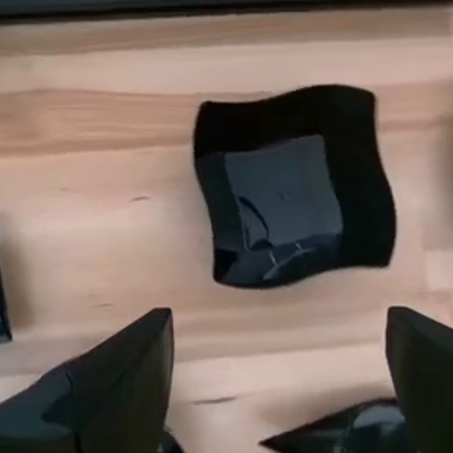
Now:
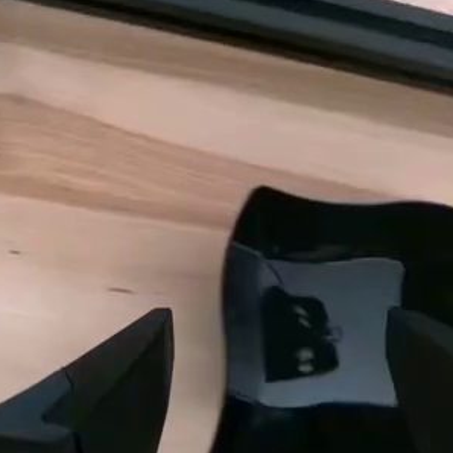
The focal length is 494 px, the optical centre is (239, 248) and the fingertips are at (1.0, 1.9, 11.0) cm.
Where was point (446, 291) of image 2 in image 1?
[351, 143]
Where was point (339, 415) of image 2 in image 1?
[295, 244]
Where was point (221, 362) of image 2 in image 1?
[210, 232]
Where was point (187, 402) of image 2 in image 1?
[195, 260]
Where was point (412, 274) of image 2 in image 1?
[327, 138]
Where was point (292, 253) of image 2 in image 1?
[240, 145]
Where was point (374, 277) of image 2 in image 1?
[305, 148]
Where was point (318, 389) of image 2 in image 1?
[282, 235]
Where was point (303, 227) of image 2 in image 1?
[239, 124]
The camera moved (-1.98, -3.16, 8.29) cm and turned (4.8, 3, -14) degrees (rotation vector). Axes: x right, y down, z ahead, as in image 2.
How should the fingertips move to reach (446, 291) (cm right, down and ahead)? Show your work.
In image 1: (351, 143)
Lens distortion: small
With the camera's turn undone = (351, 143) rotated by (-4.8, -3, 14) degrees = (340, 212)
Shift in x = 340 - 446 = -106 px
Pixels from centre = 340 - 239 = 101 px
Depth = (focal length * move right - pixels from centre * move ahead) / shift = (494 * (-1.98) - 101 * 8.29) / (-106) = (-978.12 - 837.29) / (-106) = -1815.41 / (-106) = 17.1 cm
Right of the camera = (x - centre x) * depth / focal length = (446 - 239) * 17.1 / 494 = 7.2 cm
Down from the camera = (y - centre y) * depth / focal length = (291 - 248) * 17.1 / 494 = 1.5 cm
Offset = (right, down, depth) - fingertips = (7.2, 1.5, 17.1) - (1.0, 1.9, 11.0) = (6.2, -0.4, 6.1) cm
Between the fingers? no
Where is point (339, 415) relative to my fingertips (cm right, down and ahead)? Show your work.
In image 1: (295, 244)
Lens distortion: small
With the camera's turn undone = (295, 244) rotated by (-4.8, -3, 14) degrees = (264, 296)
Shift in y = 296 - 415 = -119 px
Pixels from centre = 296 - 248 = 48 px
Depth = (focal length * move down - pixels from centre * move ahead) / shift = (494 * (-3.16) - 48 * 8.29) / (-119) = (-1561.04 - 397.92) / (-119) = -1958.96 / (-119) = 16.5 cm
Right of the camera = (x - centre x) * depth / focal length = (339 - 239) * 16.5 / 494 = 3.3 cm
Down from the camera = (y - centre y) * depth / focal length = (415 - 248) * 16.5 / 494 = 5.6 cm
Offset = (right, down, depth) - fingertips = (3.3, 5.6, 16.5) - (1.0, 1.9, 11.0) = (2.3, 3.7, 5.5) cm
Between the fingers? no
